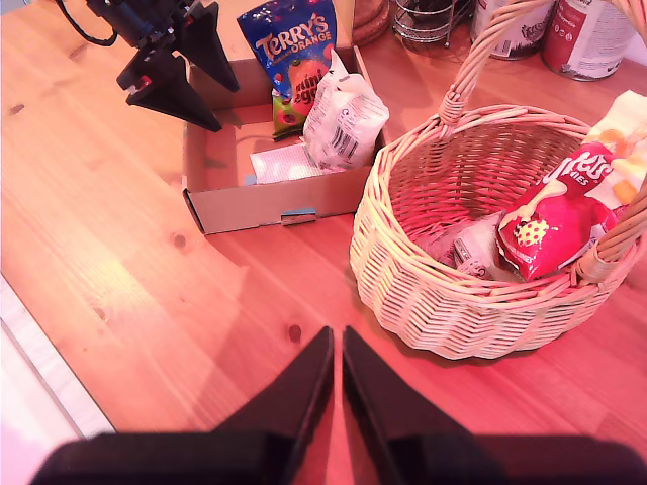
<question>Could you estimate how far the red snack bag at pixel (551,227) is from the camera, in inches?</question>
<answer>11.1</answer>
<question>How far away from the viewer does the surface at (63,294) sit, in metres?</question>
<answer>0.421</answer>
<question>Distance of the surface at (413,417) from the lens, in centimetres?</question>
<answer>8.2</answer>
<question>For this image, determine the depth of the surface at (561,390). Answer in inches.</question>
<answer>14.0</answer>
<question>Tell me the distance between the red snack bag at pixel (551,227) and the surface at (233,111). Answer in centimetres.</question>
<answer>41.2</answer>
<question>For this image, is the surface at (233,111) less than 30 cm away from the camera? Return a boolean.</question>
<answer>false</answer>
